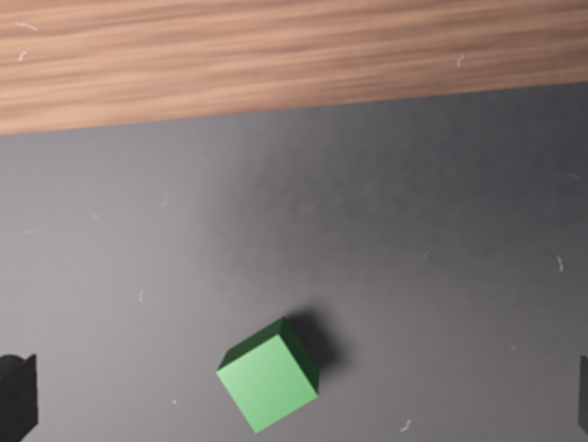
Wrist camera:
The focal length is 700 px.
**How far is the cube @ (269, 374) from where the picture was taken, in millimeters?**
204 millimeters.

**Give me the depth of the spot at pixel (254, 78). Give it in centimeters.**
21.7 centimeters.

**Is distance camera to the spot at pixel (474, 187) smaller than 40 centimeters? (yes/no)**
Yes.

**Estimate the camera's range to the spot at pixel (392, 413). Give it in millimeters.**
225 millimeters.

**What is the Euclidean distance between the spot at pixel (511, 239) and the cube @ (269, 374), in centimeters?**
8.5 centimeters.

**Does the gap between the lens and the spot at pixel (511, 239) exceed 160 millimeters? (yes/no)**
Yes.

